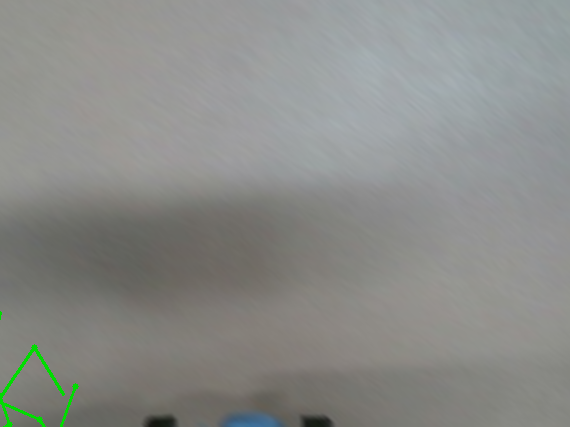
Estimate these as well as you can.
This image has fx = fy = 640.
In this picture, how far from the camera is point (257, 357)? 175 millimetres.
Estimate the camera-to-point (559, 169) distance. 172 millimetres.
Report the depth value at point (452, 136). 170 millimetres.
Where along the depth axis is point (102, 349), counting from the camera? 174 millimetres.
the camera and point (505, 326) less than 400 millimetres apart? Yes.
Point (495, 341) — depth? 175 millimetres.
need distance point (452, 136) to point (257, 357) 80 millimetres.
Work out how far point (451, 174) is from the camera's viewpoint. 171 millimetres.
